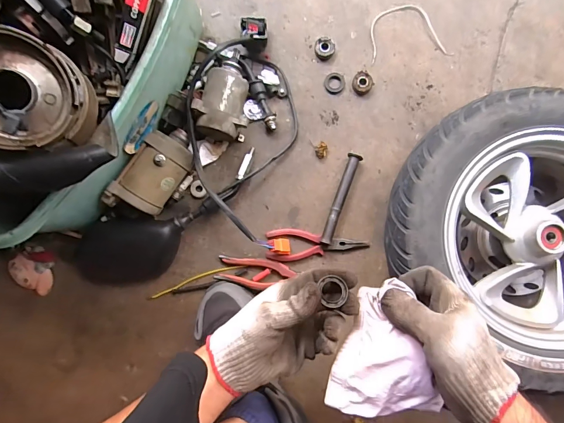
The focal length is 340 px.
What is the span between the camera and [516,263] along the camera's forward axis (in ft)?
1.42

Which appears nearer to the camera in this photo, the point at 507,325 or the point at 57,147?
the point at 57,147

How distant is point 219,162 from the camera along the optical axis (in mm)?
545

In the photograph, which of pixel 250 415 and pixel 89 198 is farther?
pixel 89 198

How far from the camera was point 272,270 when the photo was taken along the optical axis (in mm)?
515

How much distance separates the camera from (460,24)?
0.54 metres

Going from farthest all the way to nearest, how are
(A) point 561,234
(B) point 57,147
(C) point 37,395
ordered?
(C) point 37,395 → (A) point 561,234 → (B) point 57,147

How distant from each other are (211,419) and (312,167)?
358mm

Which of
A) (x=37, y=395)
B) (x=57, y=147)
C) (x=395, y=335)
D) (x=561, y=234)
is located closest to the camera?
(x=395, y=335)

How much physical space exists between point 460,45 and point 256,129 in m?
0.36

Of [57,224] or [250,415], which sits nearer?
[250,415]

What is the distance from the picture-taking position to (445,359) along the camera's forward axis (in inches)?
10.00

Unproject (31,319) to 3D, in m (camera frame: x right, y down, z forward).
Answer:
(-0.373, 0.164, 0.540)

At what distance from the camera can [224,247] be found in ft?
1.75

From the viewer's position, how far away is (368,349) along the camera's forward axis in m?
0.30

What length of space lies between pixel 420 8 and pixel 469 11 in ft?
0.27

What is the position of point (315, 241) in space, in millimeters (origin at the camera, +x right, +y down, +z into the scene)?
(52, 47, 514)

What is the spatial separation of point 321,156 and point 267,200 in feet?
0.35

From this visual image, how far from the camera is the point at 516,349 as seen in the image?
0.39 metres

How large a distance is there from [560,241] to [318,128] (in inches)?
14.34

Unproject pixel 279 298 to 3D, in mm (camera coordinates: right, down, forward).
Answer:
(-2, 89, 345)

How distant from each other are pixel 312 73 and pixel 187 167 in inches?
9.62

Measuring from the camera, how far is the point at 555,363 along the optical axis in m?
0.38
